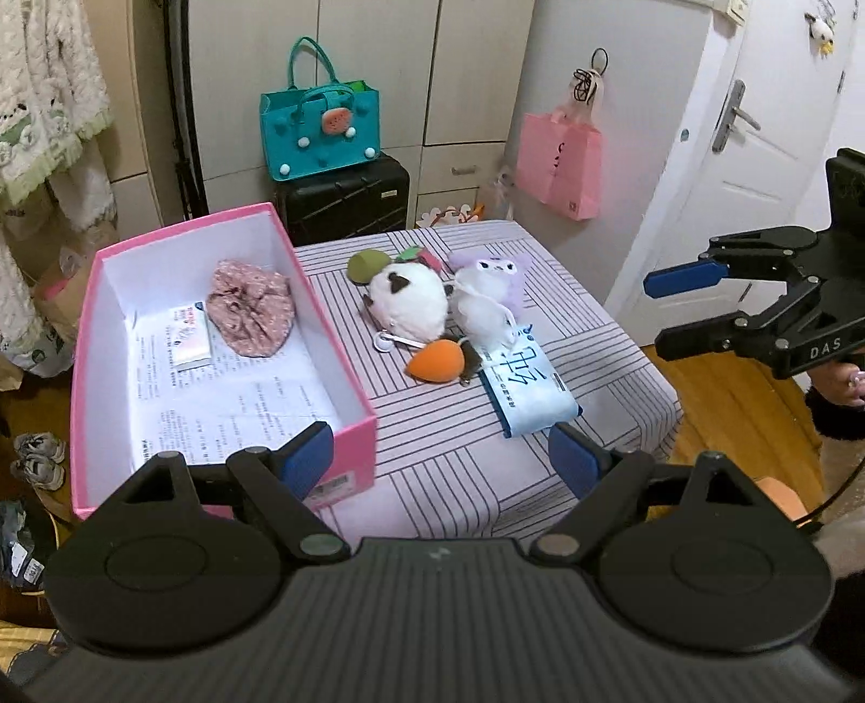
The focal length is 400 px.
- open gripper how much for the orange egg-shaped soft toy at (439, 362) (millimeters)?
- 50 millimeters
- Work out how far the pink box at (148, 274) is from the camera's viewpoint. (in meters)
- 0.338 meters
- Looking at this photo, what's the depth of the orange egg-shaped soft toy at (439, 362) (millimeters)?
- 359 millimeters
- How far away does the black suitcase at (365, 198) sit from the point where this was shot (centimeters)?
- 96.7 centimeters
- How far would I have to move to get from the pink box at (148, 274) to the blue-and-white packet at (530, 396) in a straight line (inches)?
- 15.9 inches
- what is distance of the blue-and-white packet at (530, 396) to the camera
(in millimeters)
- 361 millimeters
